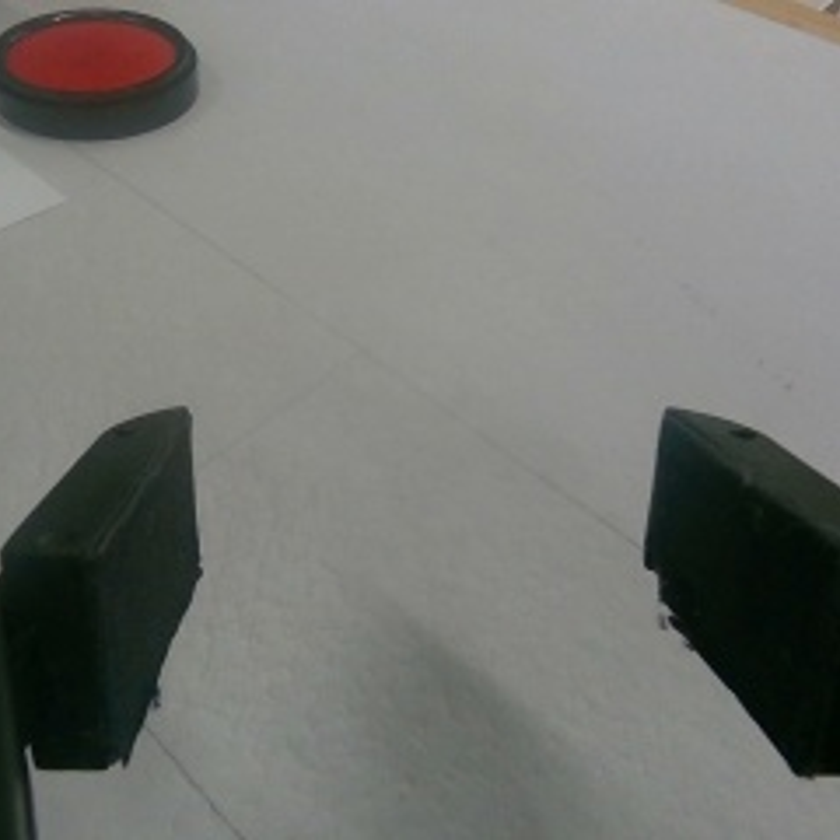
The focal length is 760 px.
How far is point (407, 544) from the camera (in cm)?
15.3
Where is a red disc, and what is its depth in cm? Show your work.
Position in the image: (85, 57)
Edges: (5, 56), (176, 56)
Size in pixels = 176 - 5 = 171 px
True size ≈ 5.6 cm
Depth = focal length × true size / size in pixels = 760 × 5.6 / 171 = 24.9 cm
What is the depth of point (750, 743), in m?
0.131
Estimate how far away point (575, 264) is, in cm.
21.7
